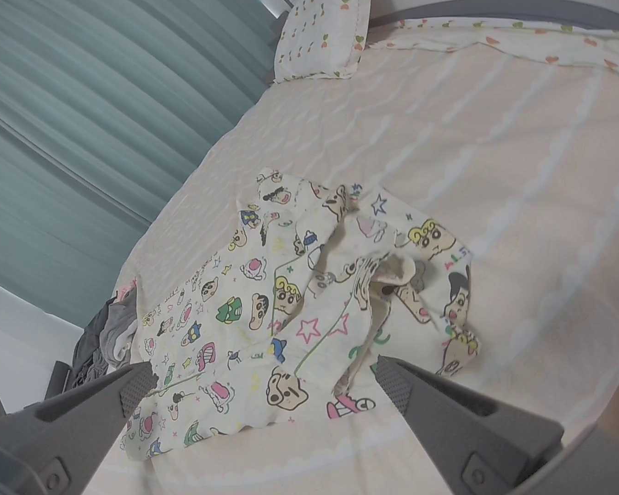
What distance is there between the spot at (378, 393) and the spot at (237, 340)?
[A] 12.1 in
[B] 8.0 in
[B]
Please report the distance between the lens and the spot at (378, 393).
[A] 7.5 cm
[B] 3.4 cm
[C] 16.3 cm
[C]
